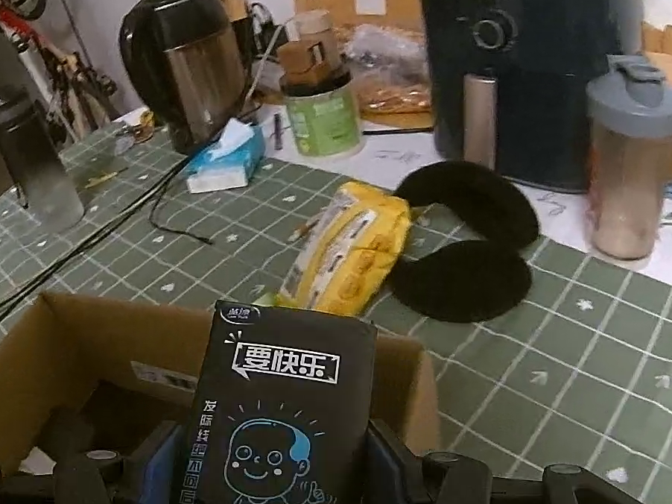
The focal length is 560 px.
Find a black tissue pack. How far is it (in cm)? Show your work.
Location: (281, 423)
Endpoints: (192, 407), (365, 439)
Size in pixels = sqrt((365 - 192)**2 + (439 - 407)**2) = 176 px
Real size ~ 4.2 cm
Distance from the camera = focal length * real size / size in pixels = 560 * 4.2 / 176 = 13.4 cm
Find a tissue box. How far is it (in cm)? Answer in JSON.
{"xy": [227, 160], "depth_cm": 74.4}
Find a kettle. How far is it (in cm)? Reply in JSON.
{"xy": [191, 64], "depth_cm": 78.5}
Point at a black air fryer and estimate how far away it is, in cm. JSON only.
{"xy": [526, 64], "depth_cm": 48.8}
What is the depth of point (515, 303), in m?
0.45
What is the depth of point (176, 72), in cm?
78.9
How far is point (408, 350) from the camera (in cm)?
24.2
